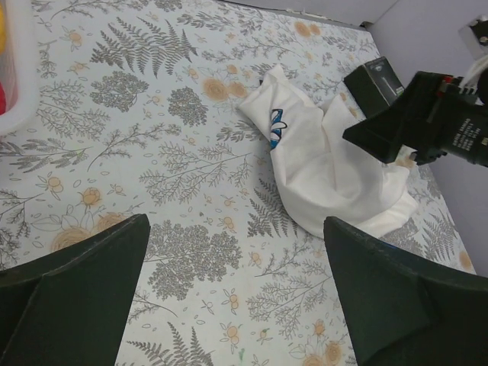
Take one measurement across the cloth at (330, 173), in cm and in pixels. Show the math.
Real size ≈ 31.5 cm
Endpoints: (254, 92), (386, 232)
Size in pixels = √((386 − 254)² + (232 − 92)²) = 192 px
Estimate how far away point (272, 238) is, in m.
0.41
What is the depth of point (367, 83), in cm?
58.8
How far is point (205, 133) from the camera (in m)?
0.42
